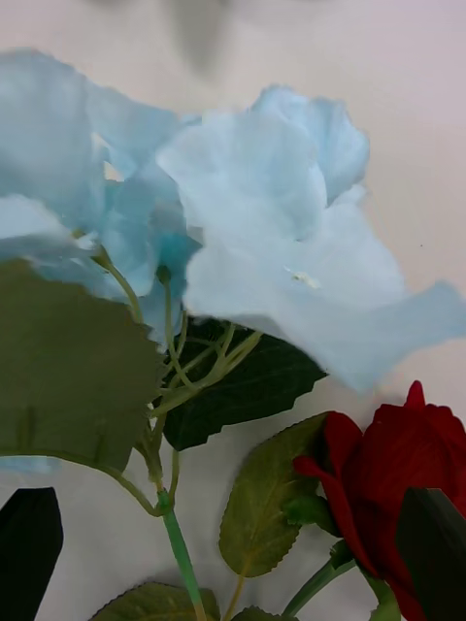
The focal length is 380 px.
how far is it the red rose at [387, 476] to the spot at [113, 60]
Give it in centimetres. Roughly is fine. Don't use digits. Twenty-one centimetres
Find the depth of the spot at [252, 74]. Give it in centimetres. Roughly is fine. Don't use digits. Nineteen centimetres
How far from the spot at [159, 600] is the spot at [258, 474] in centimetres? Roughly is fine. Don't use digits. Seven centimetres
